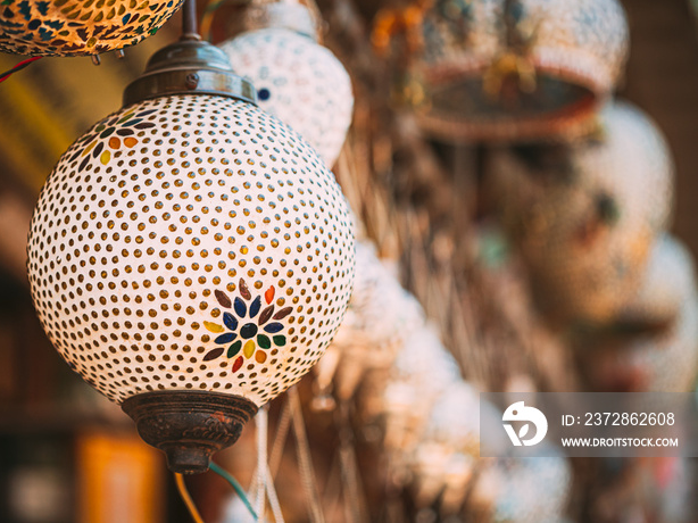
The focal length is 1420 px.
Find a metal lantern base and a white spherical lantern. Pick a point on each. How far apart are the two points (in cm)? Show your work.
Metal lantern base: pixel (189, 424), depth ≈ 105.8 cm
White spherical lantern: pixel (192, 255), depth ≈ 101.3 cm
Gap across the image ≈ 12.6 cm
Depth gap = 105.8 - 101.3 = 4.5 cm
Distance = √(gap across the image² + depth gap²) = √(12.6² + 4.5²) = 13.4 cm
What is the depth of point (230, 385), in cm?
106.4
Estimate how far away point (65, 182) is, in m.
1.062
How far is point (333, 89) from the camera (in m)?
1.398
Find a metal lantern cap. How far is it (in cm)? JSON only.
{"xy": [189, 74], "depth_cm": 112.5}
